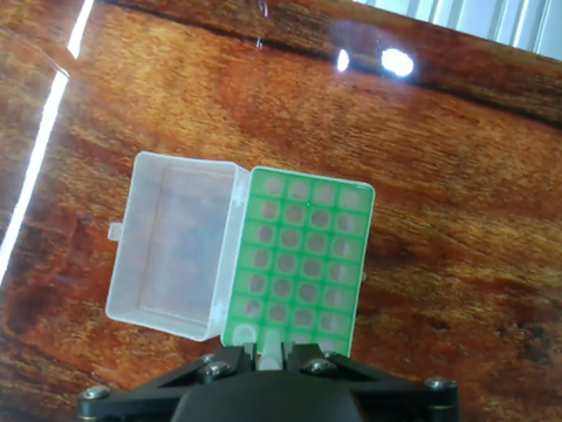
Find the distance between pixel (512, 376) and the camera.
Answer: 48.6 centimetres
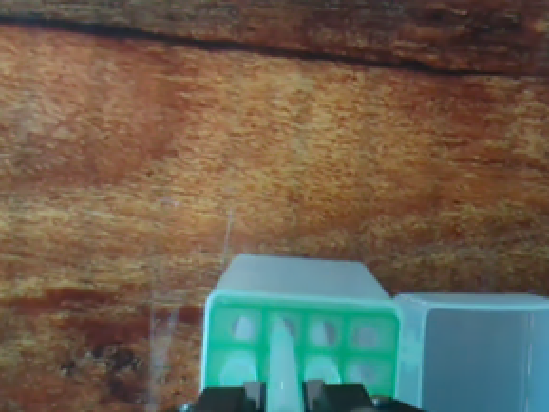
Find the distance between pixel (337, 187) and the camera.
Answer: 50.3 centimetres
